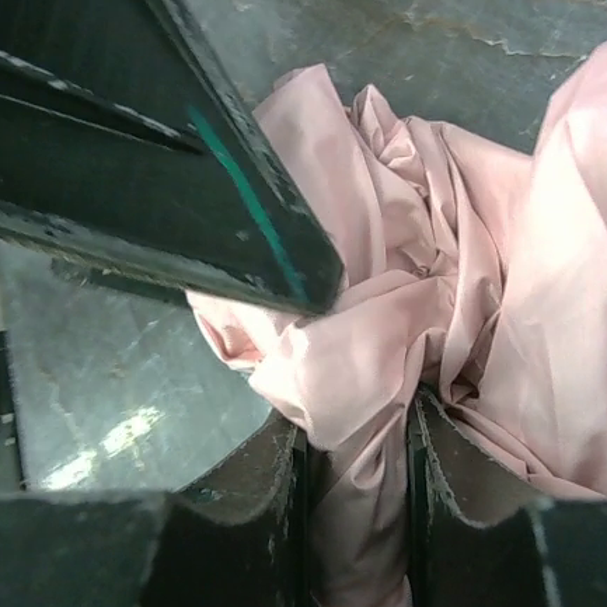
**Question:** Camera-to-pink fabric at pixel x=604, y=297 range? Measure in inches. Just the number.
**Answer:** 4.3

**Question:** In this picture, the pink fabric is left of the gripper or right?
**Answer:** right

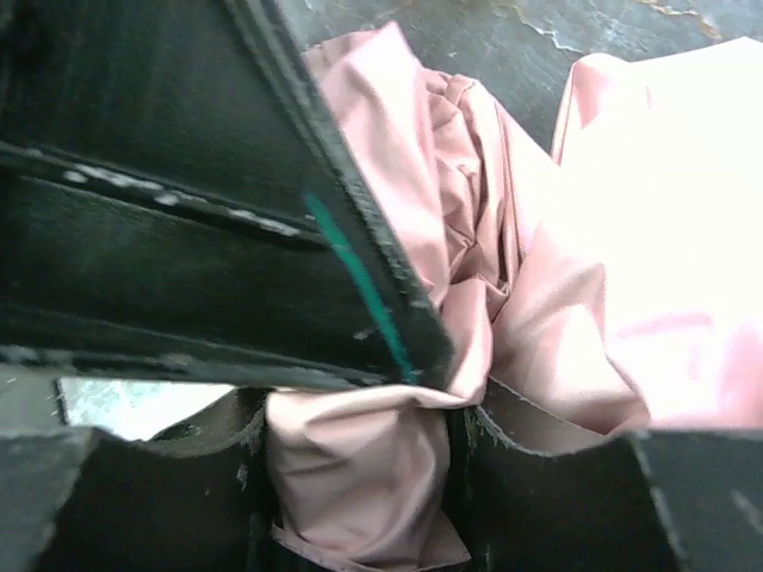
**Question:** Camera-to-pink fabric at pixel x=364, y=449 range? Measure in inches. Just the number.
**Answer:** 3.4

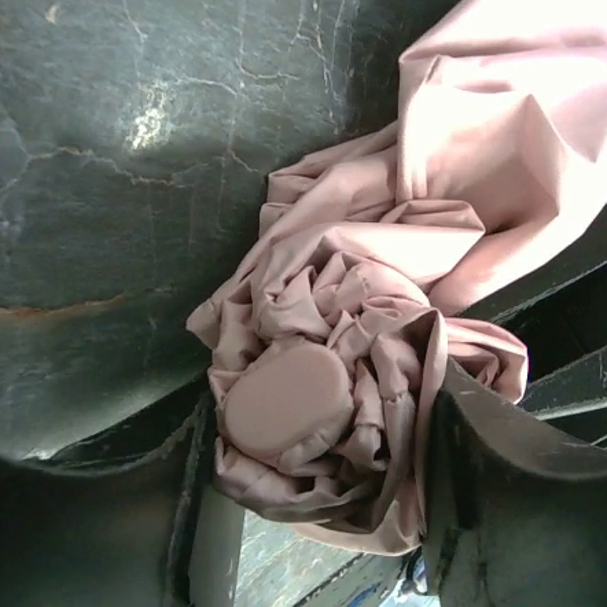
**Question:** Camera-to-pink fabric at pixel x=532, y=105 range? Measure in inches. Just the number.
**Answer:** 5.2

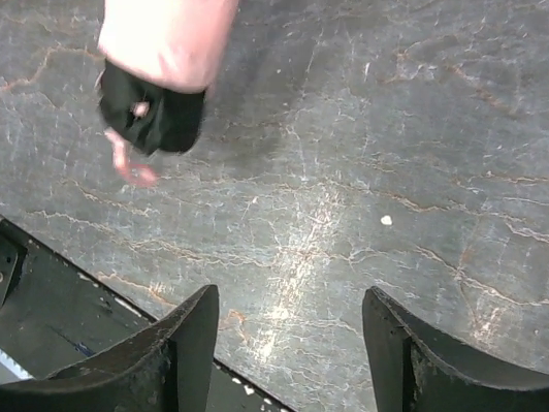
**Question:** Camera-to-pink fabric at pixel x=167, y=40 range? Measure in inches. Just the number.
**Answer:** 7.9

